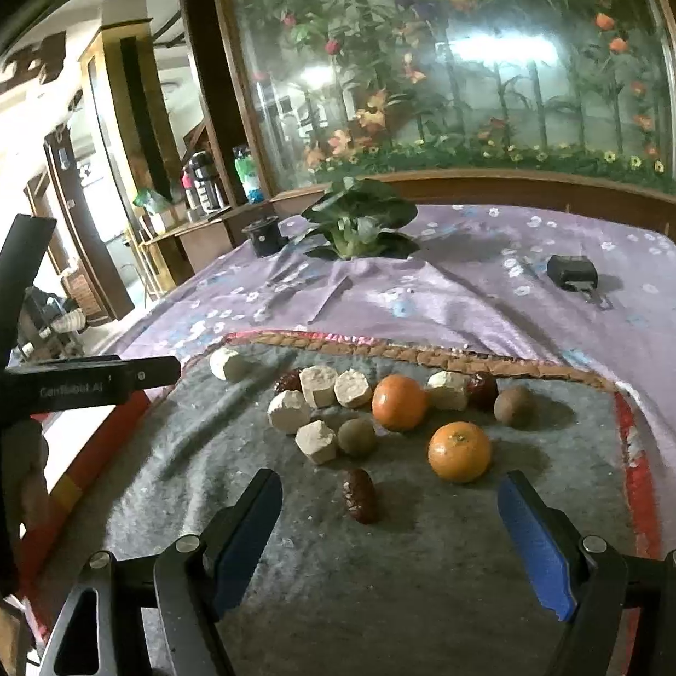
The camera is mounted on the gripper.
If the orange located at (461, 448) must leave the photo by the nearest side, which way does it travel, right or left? Right
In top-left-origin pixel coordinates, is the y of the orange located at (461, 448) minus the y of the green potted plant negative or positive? Positive
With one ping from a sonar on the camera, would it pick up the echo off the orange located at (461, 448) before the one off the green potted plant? Yes
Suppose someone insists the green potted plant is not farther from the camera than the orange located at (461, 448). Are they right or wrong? Wrong
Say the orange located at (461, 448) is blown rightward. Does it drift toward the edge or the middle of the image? The edge
